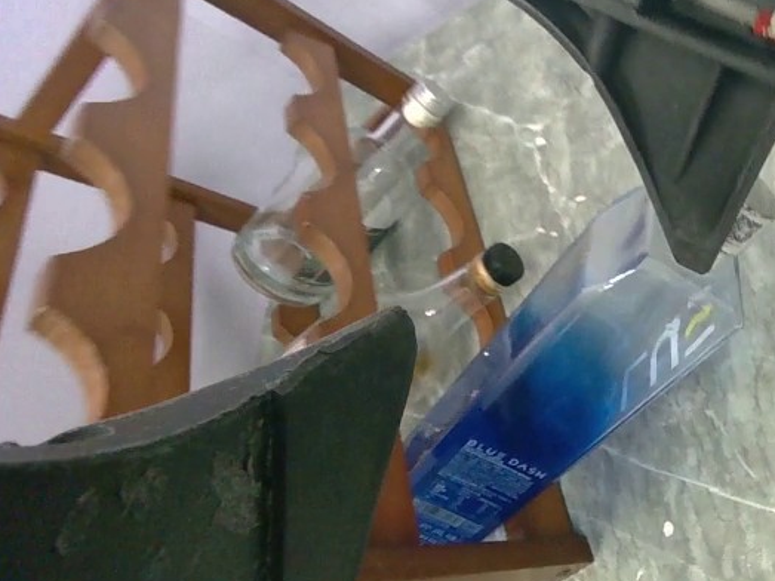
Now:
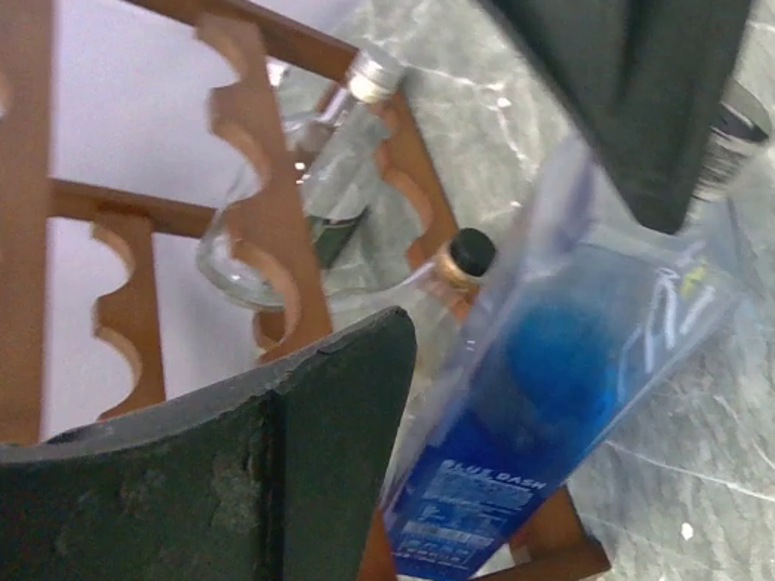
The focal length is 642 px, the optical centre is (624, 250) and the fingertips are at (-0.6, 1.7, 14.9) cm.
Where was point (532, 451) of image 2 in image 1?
[541, 443]
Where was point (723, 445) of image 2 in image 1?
[709, 453]
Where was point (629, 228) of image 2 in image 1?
[668, 263]
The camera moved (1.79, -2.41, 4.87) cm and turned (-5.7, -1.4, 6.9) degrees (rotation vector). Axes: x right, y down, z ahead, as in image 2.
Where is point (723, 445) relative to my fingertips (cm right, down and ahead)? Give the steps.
In image 1: (709, 453)
Lens distortion: small
With the camera's turn undone = (709, 453) rotated by (5.7, 1.4, -6.9) degrees = (742, 373)
Shift in y = 373 - 445 = -72 px
Pixels from centre = 373 - 250 = 123 px
Depth = (focal length * move down - pixels from centre * move ahead) / shift = (642 * (-2.41) - 123 * 4.87) / (-72) = (-1547.22 - 599.01) / (-72) = -2146.23 / (-72) = 29.8 cm
Right of the camera = (x - centre x) * depth / focal length = (723 - 624) * 29.8 / 642 = 4.6 cm
Down from the camera = (y - centre y) * depth / focal length = (445 - 250) * 29.8 / 642 = 9.1 cm
From the fingertips = (right, down, depth) - fingertips = (4.6, 9.1, 29.8) - (-0.6, 1.7, 14.9) = (5.2, 7.4, 14.9) cm
Is that point where the fingertips would close? no
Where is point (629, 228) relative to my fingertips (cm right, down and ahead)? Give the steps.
In image 1: (668, 263)
Lens distortion: small
With the camera's turn undone = (668, 263) rotated by (5.7, 1.4, -6.9) degrees = (681, 193)
Shift in x = 681 - 629 = 52 px
Pixels from centre = 681 - 624 = 57 px
Depth = (focal length * move right - pixels from centre * move ahead) / shift = (642 * 1.79 - 57 * 4.87) / 52 = (1149.18 - 277.59) / 52 = 871.59 / 52 = 16.8 cm
Right of the camera = (x - centre x) * depth / focal length = (629 - 624) * 16.8 / 642 = 0.1 cm
Down from the camera = (y - centre y) * depth / focal length = (228 - 250) * 16.8 / 642 = -0.6 cm
From the fingertips = (right, down, depth) - fingertips = (0.1, -0.6, 16.8) - (-0.6, 1.7, 14.9) = (0.7, -2.3, 1.9) cm
Is that point where the fingertips would close? no
